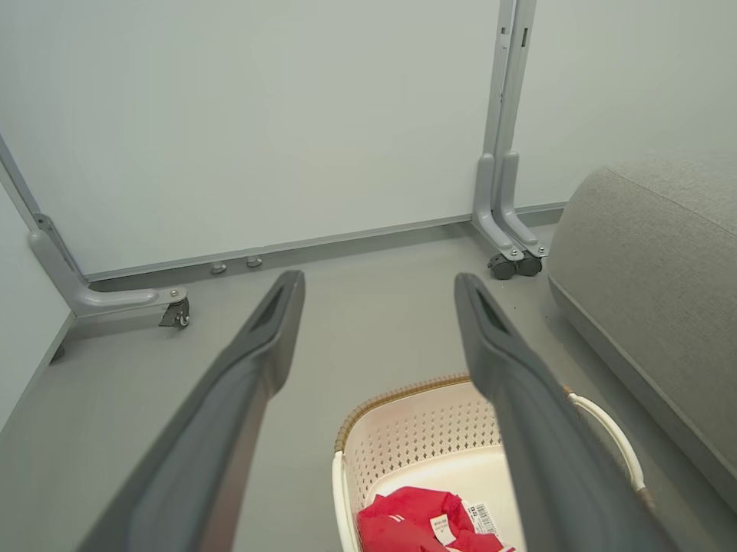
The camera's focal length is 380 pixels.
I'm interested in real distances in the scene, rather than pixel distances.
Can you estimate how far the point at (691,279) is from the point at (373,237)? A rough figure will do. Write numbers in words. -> twenty-eight inches
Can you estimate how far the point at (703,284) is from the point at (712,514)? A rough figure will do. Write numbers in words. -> twelve inches
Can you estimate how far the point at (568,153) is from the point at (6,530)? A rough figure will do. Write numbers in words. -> fifty inches
